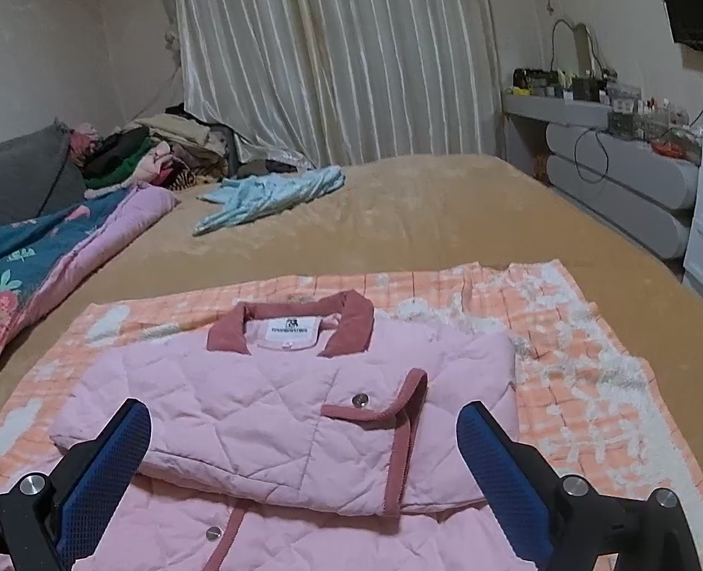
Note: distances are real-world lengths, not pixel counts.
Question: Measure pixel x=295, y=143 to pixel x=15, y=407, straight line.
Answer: 246.6 centimetres

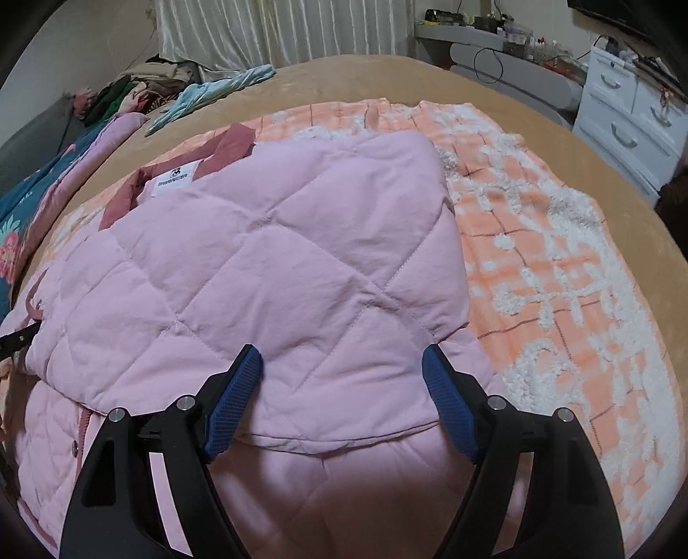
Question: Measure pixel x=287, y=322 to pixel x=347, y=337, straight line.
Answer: 2.7 centimetres

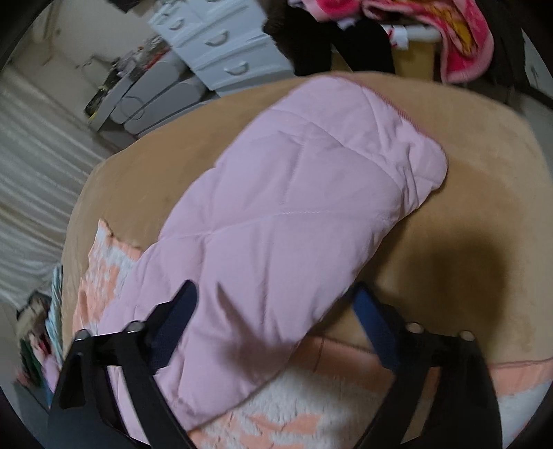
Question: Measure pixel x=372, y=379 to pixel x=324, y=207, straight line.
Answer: 9.6 centimetres

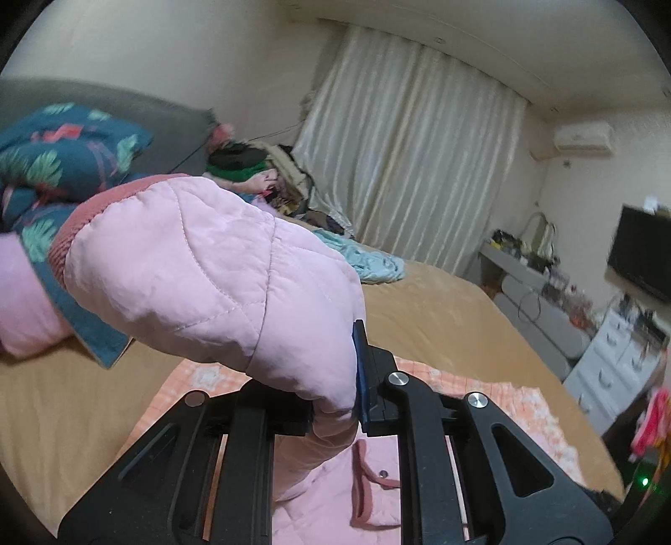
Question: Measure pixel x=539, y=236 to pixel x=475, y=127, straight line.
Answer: 142.1 centimetres

